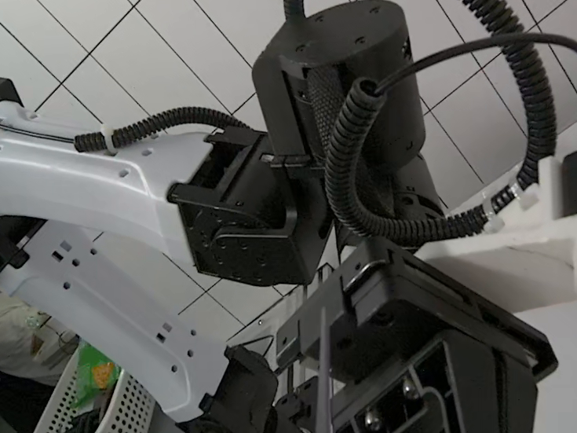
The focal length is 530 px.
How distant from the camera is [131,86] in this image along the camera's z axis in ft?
2.19

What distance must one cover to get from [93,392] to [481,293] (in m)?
0.81

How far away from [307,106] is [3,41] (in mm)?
559

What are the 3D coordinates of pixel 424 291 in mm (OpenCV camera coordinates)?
(47, 24, 179)

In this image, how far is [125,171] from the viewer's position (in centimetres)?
31.1

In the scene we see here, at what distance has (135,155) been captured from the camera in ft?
1.04

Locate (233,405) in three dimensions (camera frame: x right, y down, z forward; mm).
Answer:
(-46, 153, 479)

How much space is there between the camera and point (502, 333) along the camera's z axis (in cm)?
20.0

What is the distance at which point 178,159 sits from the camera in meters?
0.31

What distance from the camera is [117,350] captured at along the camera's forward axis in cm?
44.5

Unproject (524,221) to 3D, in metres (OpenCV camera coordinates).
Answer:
(0.081, 0.001, 0.175)

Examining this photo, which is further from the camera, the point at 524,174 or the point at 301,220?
the point at 301,220

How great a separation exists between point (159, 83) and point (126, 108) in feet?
0.18

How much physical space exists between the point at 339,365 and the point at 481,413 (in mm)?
54

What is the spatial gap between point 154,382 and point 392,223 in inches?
12.67

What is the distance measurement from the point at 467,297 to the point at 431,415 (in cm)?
4.1

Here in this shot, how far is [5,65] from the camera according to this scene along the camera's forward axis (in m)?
0.66

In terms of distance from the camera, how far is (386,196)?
23.3 centimetres

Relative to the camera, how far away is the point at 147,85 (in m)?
0.67
